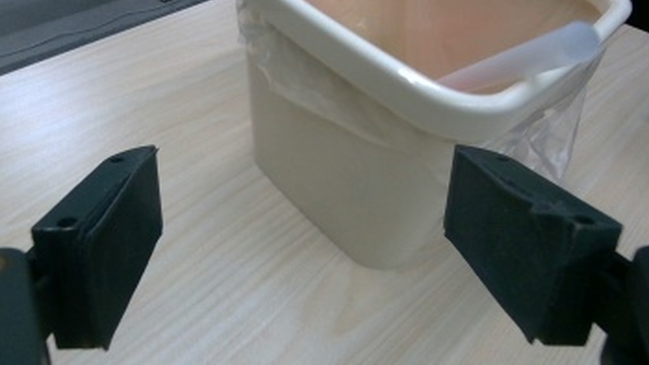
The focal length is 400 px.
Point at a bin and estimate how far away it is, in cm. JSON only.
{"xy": [382, 0], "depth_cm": 30.6}
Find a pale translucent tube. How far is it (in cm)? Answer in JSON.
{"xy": [568, 45], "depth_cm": 15.1}
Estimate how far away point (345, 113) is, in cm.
18.3
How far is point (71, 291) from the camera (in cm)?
6.6
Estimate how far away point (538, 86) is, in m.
0.151
